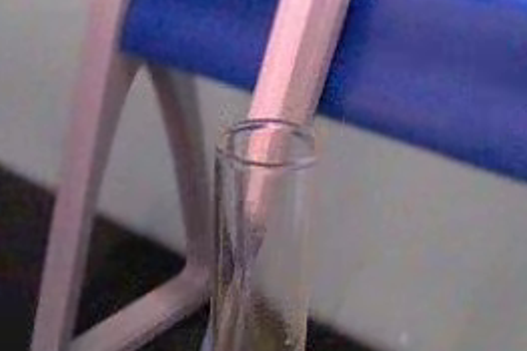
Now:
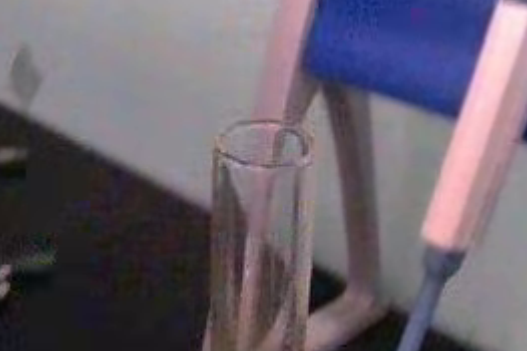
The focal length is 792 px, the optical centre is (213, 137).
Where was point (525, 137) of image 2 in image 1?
[319, 110]
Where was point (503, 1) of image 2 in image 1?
out of view
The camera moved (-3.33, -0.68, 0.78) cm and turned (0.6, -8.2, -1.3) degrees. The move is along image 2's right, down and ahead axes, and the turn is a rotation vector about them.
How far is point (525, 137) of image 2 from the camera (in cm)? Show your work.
In image 1: (319, 110)
Lens distortion: small
With the camera's turn undone = (319, 110) rotated by (-0.6, 8.2, 1.3) degrees = (438, 121)
Disparity in x = 438 − 525 = -87 px
Pixels from centre = 438 − 213 = 225 px
Depth = (focal length × move right − pixels from centre × move ahead) ÷ disparity = (792 × (-3.33) − 225 × 0.78) ÷ (-87) = (-2637.36 − 175.5) ÷ (-87) = -2812.86 ÷ (-87) = 32.3 cm
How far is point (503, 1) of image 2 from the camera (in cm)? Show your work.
In image 1: out of view, so can't triangulate
Estimated depth ≈ 29.8 cm
